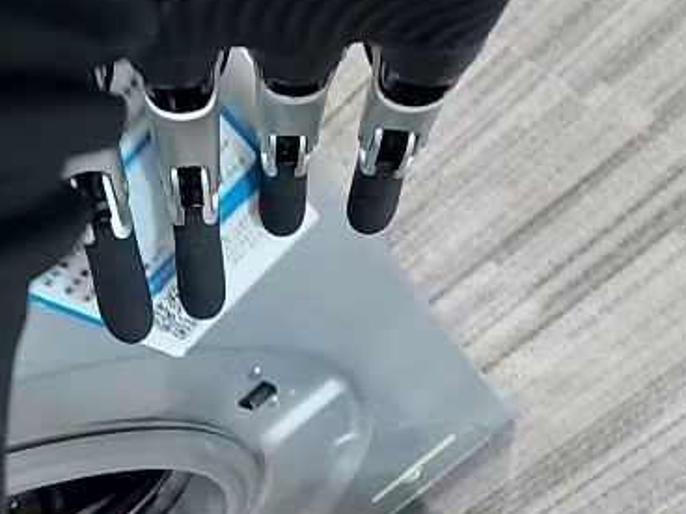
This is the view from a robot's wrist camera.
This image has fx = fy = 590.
State how much farther from the camera the point at <528, 120> is than the point at <528, 498>. Answer in inches. Roughly is fine. Return JSON.
Answer: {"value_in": 5}
I need to know which is nearer the camera, the point at <148, 149> or the point at <645, 190>. Return JSON.
Answer: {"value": "point at <148, 149>"}
depth from camera for the point at <470, 135>
Answer in inches. Roughly is fine. Return JSON.
Answer: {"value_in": 29}
Kindly provide the distance between the point at <470, 135> and the point at <168, 488>. Answer in inches. Roughly is fine. Return JSON.
Answer: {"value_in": 21}
For this photo, is the point at <474, 129> or the point at <168, 488> closer to the camera? Return JSON.
Answer: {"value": "point at <168, 488>"}
In the actual world, the point at <528, 120> is how far from the point at <474, 129>? Answer in inches. Roughly is fine. Return JSON.
Answer: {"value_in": 2}
Taking depth into account, what's the distance between the point at <148, 149> and the point at <645, 190>? Answer in inches. Roughly is fine. Return JSON.
Answer: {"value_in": 24}
